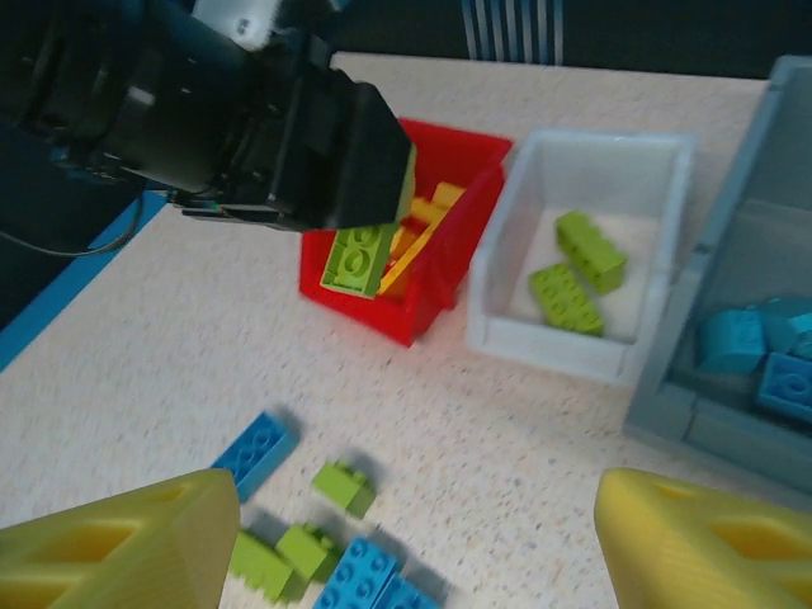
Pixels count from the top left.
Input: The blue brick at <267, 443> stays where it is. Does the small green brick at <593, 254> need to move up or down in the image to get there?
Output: down
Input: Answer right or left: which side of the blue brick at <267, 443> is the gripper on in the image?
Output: right
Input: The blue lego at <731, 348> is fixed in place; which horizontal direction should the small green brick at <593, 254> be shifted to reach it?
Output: right
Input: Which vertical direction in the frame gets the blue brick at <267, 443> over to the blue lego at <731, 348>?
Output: up
